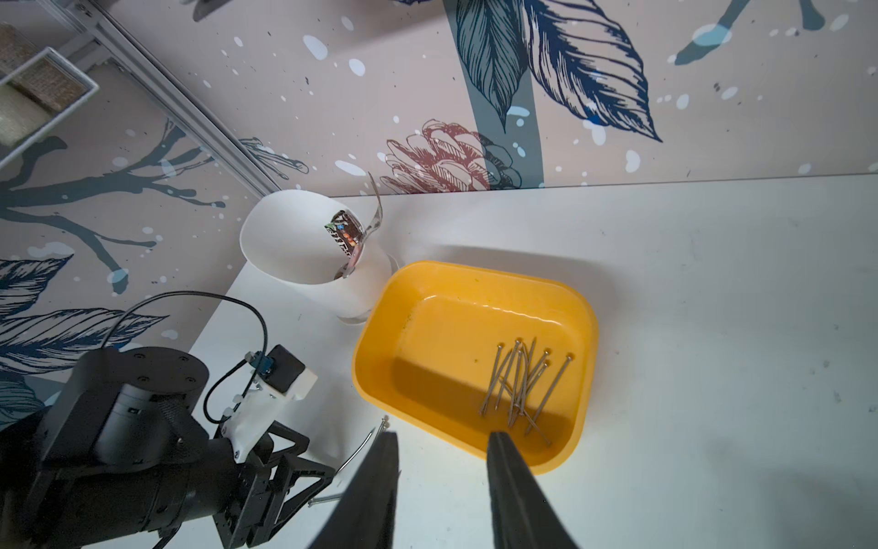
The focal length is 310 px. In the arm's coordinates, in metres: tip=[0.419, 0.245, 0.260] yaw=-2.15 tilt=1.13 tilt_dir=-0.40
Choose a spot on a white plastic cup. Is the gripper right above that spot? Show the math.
White plastic cup: pixel (288, 244)
Where the gripper would land: (533, 493)
Gap right in the image ~ -0.253 m
Gap up in the image ~ 0.242 m
Image right, in the arm's axes = (cos(yaw), sin(yaw)) = (cos(-2.15), sin(-2.15)) = (-0.547, -0.837)
Image up, in the arm's axes = (-sin(yaw), cos(yaw)) = (0.837, -0.547)
Move = gap right * image right + gap up * image up = -0.253 * (-0.547, -0.837) + 0.242 * (0.837, -0.547) = (0.341, 0.079) m
New position = tip + move = (0.419, 0.245) + (0.341, 0.079) = (0.760, 0.324) m
Length of the move = sqrt(0.341**2 + 0.079**2) = 0.350 m
Lined up (within 0.02 m)? 0.350 >= 0.02, so no
